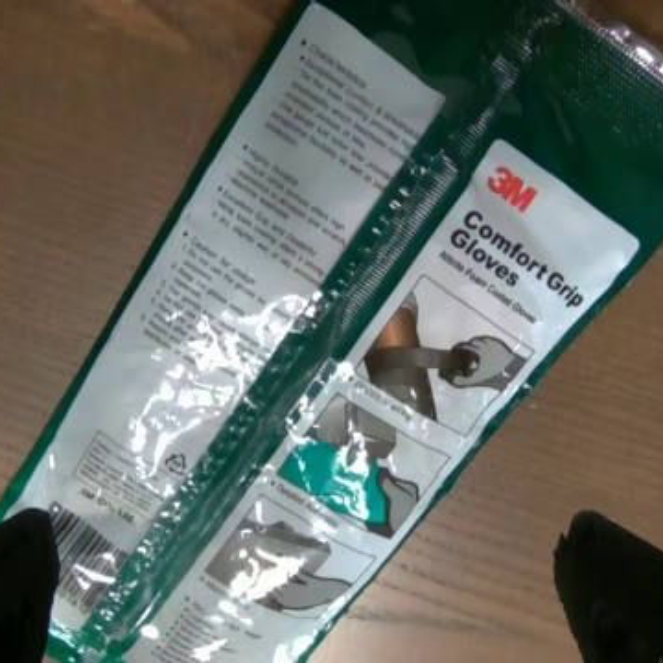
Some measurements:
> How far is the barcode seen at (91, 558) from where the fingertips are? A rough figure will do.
7 in
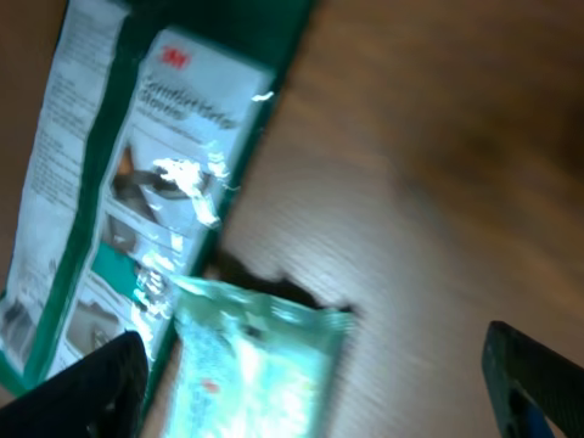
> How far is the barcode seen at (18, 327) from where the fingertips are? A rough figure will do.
10 in
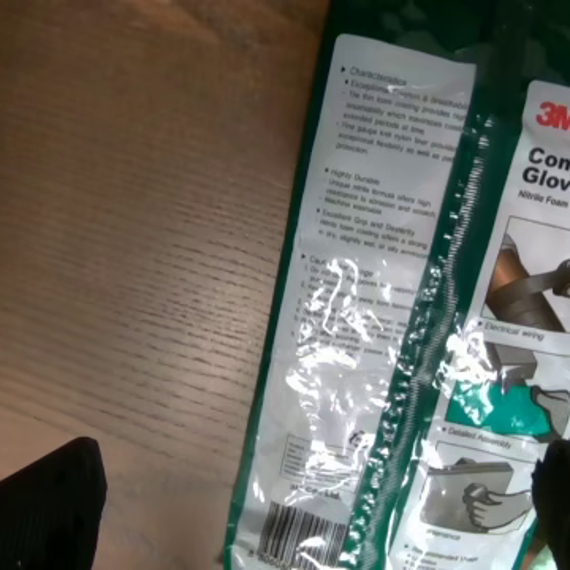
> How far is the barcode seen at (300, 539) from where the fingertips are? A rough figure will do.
6 in
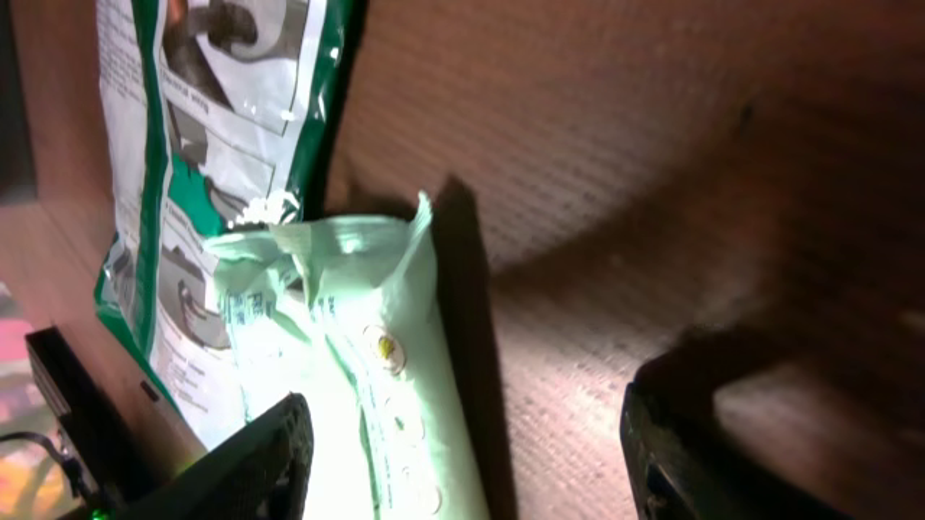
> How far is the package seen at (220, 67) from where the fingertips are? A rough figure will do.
5 in
